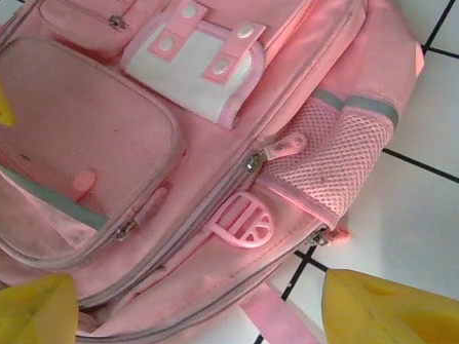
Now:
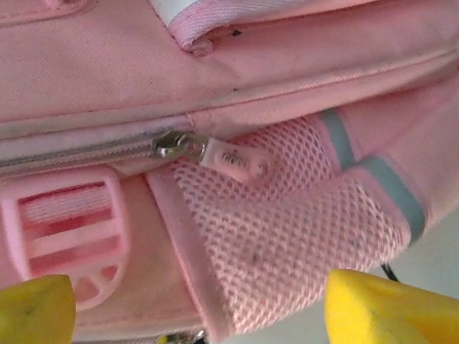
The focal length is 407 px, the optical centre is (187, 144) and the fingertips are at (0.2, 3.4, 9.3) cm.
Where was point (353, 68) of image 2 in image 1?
[305, 68]
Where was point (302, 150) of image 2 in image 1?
[314, 118]
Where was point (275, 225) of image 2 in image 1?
[322, 159]
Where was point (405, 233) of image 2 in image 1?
[387, 121]
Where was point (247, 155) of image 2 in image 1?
[286, 141]
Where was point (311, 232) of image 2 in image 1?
[340, 151]
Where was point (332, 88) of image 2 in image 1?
[301, 86]
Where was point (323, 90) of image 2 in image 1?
[298, 89]
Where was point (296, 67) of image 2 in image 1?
[279, 91]
